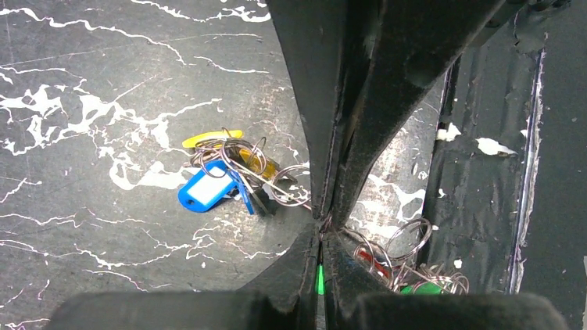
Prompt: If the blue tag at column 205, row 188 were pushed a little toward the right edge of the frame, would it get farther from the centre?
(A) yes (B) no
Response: (B) no

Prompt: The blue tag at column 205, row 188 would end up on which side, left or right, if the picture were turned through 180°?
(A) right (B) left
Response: (A) right

